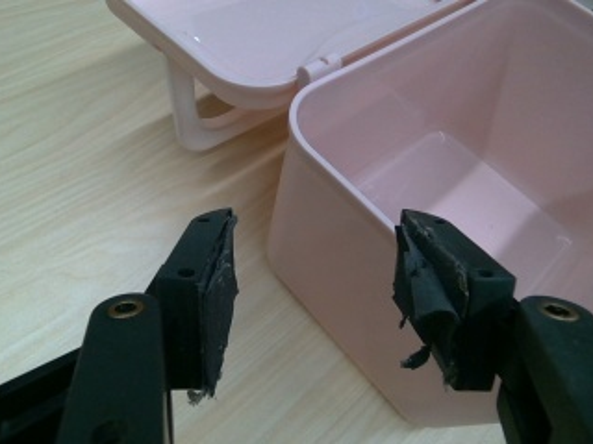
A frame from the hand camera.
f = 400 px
Which object has the greater depth, the spot at pixel column 399, row 391 or the spot at pixel column 56, row 169? Reply in plain English.
Answer: Farther: the spot at pixel column 56, row 169
Looking at this photo, is the spot at pixel column 238, row 317 or the spot at pixel column 78, row 148 farther from where the picture was taken? Reply in plain English.
Answer: the spot at pixel column 78, row 148
Give me the depth of the spot at pixel column 493, row 300. Reply in plain English.
Answer: It's about 0.075 metres away.
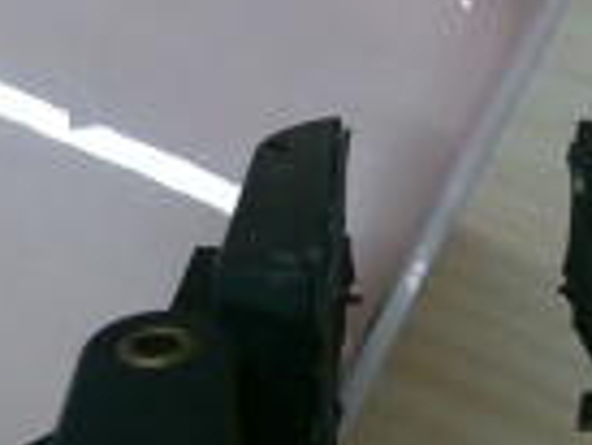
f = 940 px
Give me the depth of the spot at pixel column 92, row 92. Reply in plain English.
Answer: It's about 0.212 metres away.
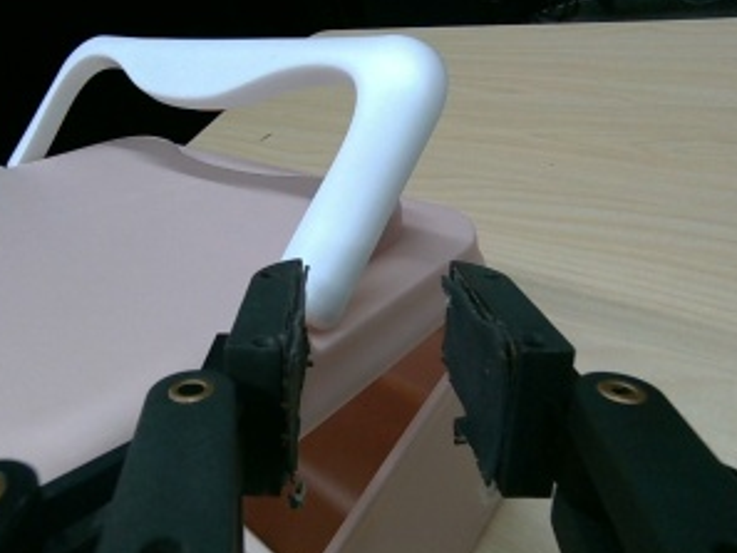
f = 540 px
Give me the depth of the spot at pixel column 673, row 311. Reply in plain English.
Answer: It's about 0.297 metres away.
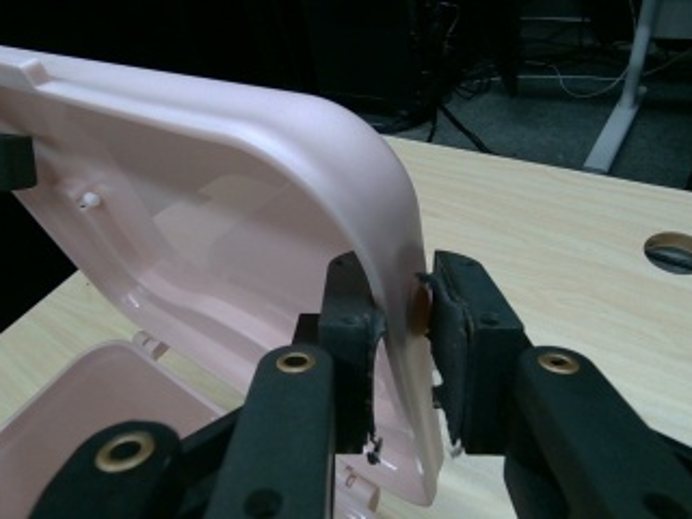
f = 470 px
Give me the depth of the spot at pixel column 40, row 340. Reply in plain English.
Answer: It's about 0.469 metres away.
